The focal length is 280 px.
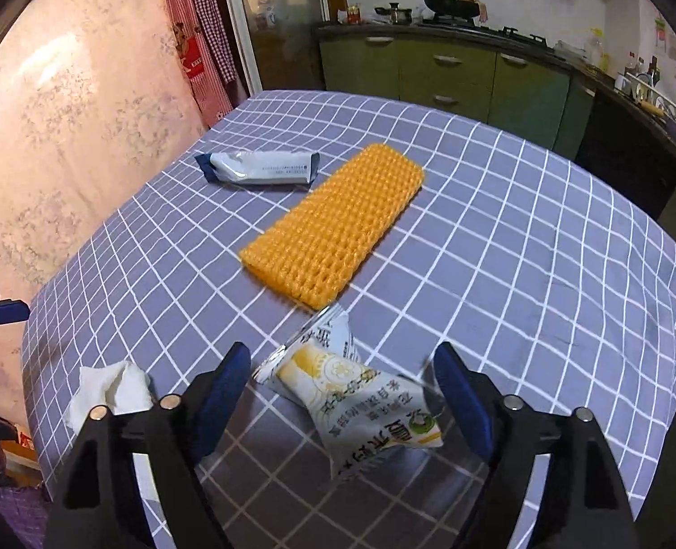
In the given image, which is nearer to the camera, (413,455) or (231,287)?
(413,455)

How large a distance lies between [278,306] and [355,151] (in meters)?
0.177

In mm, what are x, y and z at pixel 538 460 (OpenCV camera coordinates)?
(101, 94, 87)

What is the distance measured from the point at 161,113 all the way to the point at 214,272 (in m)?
1.023

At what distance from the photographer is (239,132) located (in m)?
0.334

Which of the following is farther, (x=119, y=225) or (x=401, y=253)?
(x=119, y=225)

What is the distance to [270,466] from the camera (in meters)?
0.108

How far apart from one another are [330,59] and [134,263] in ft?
4.635

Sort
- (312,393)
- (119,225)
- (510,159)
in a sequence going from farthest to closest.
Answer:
(119,225), (510,159), (312,393)

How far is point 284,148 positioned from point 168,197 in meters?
0.144

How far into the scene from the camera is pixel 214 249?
0.198m

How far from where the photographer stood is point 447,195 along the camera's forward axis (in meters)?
0.202

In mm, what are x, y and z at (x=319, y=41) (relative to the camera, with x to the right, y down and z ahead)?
(-99, -1177, 1025)

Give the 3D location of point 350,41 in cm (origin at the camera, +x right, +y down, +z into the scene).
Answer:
(5.8, -113.1, 99.0)

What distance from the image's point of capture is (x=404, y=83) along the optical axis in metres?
1.090

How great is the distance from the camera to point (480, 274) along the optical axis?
157 mm

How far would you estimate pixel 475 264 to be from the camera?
162 mm

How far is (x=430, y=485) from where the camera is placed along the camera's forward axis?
3.71 inches

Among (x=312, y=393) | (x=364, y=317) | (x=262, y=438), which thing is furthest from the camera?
(x=364, y=317)

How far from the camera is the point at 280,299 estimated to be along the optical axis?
6.50 inches

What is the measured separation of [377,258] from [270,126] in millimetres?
266

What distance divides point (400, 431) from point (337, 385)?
0.091 feet

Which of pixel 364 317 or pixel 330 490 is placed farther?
pixel 364 317
